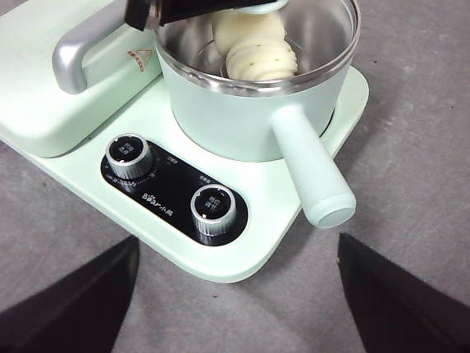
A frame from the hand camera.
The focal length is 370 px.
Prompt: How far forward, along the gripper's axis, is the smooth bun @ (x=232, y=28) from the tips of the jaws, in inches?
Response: Roughly 8.8 in.

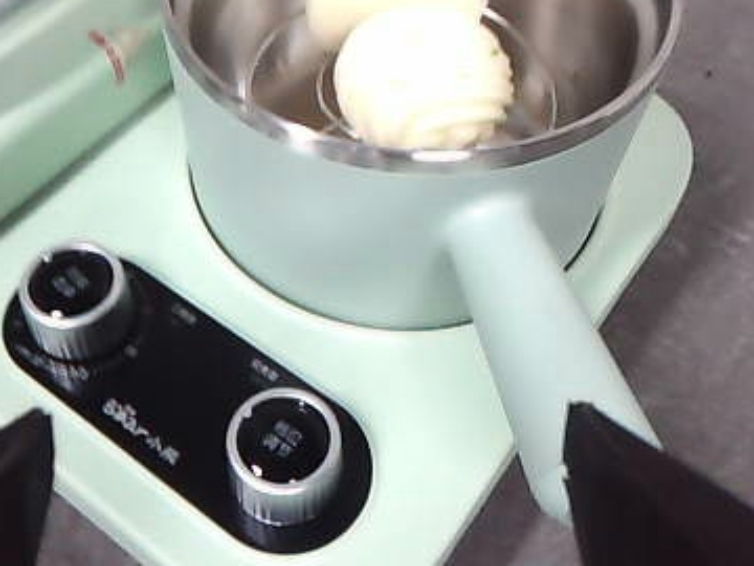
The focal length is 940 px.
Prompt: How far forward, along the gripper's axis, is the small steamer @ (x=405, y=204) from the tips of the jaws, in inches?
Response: Roughly 5.3 in.

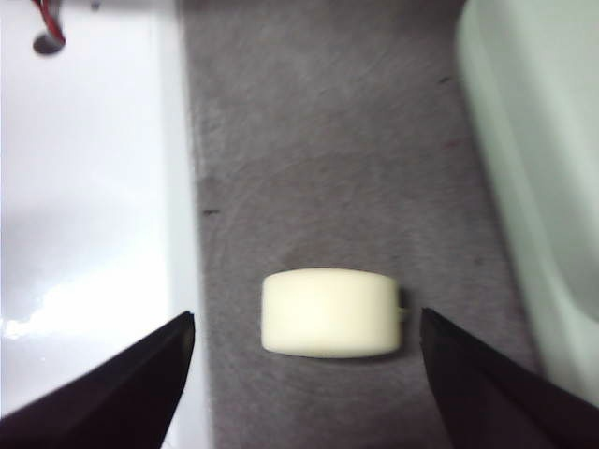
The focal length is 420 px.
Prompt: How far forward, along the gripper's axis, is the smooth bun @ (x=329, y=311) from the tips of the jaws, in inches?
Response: Roughly 1.6 in.

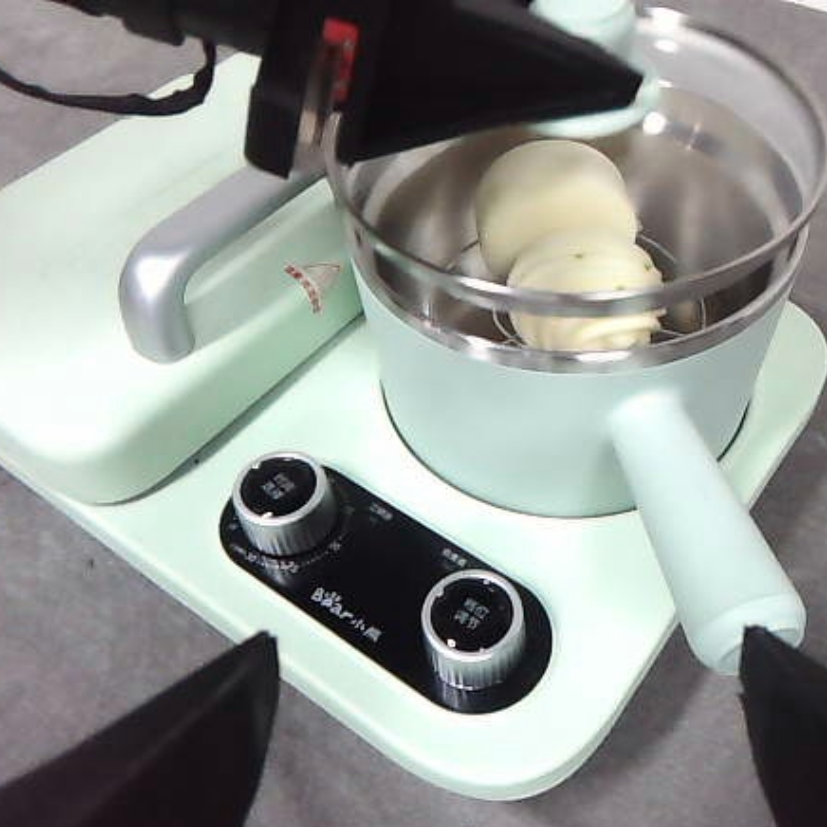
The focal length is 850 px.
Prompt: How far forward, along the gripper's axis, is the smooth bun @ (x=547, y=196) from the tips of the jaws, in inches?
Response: Roughly 8.9 in.

